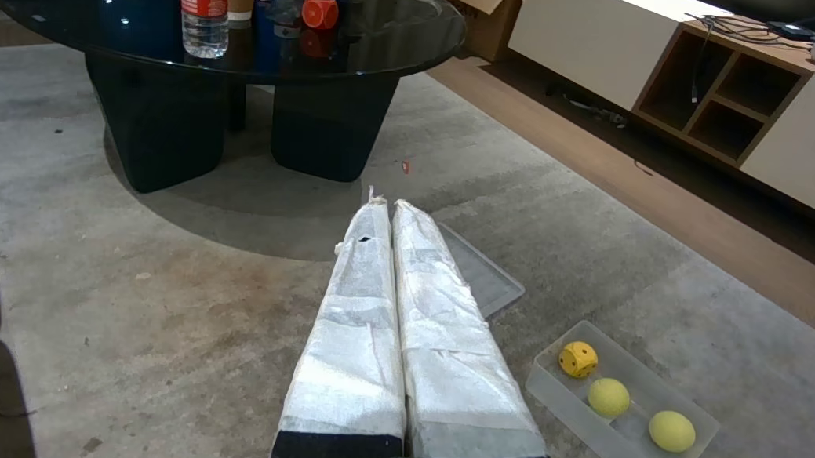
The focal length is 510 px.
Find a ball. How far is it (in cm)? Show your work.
Location: (673, 433)
Edges: (658, 445), (686, 417)
Size in pixels = √((686 - 658)² + (445 - 417)²) = 40 px
True size ≈ 6.7 cm
Distance = focal length · true size / size in pixels = 510 · 6.7 / 40 = 85.4 cm
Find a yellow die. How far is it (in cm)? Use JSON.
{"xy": [579, 358], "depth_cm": 94.2}
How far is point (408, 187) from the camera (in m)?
1.389
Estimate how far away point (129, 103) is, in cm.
100.5
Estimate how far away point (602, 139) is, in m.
1.869
